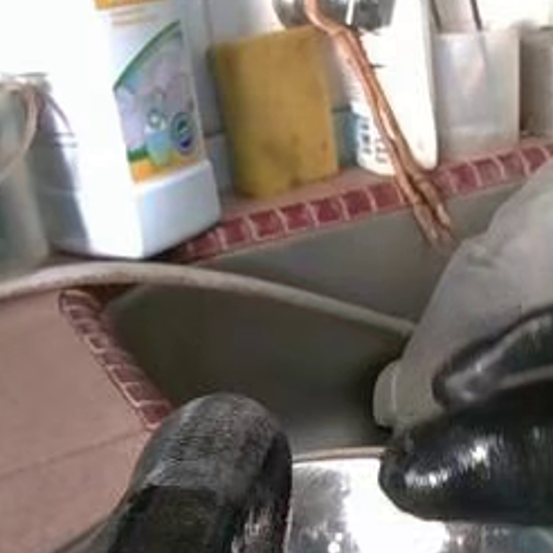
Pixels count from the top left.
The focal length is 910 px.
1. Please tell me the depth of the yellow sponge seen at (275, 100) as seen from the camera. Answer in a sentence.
Seen from the camera, the yellow sponge seen at (275, 100) lies at a depth of 545 millimetres.
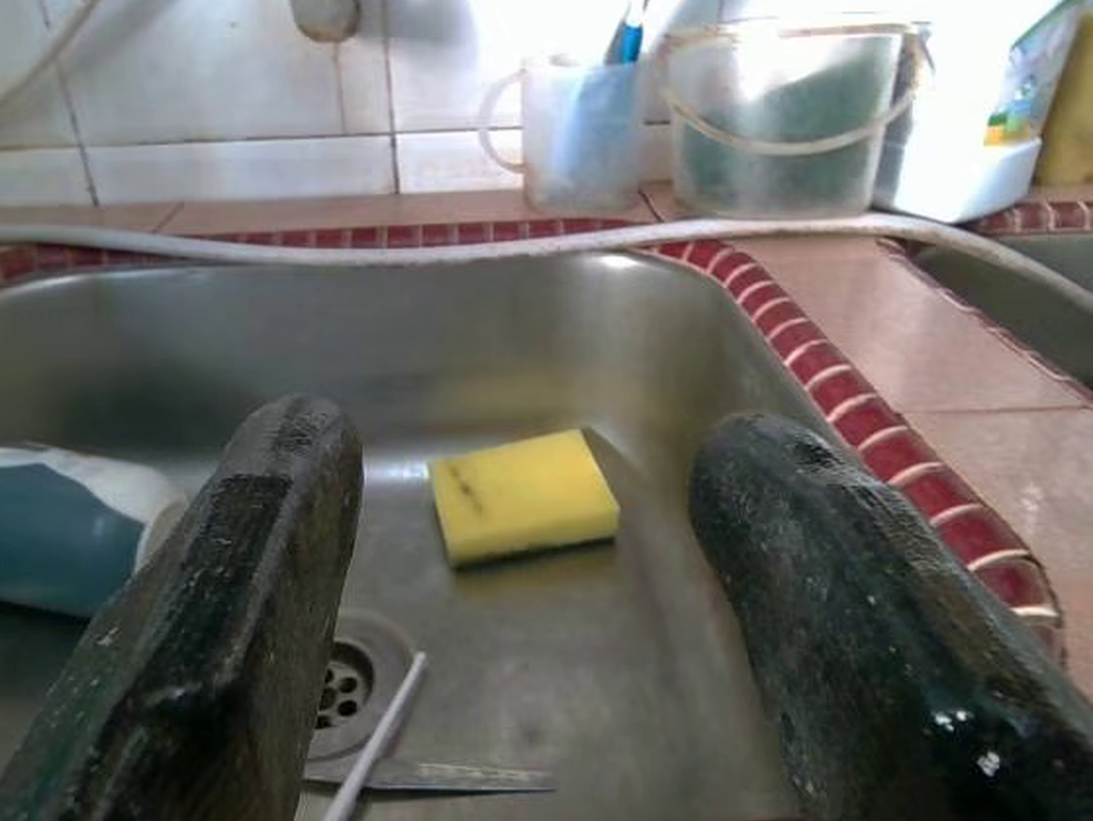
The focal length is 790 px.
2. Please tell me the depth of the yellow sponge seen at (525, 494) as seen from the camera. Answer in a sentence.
Seen from the camera, the yellow sponge seen at (525, 494) lies at a depth of 436 millimetres.
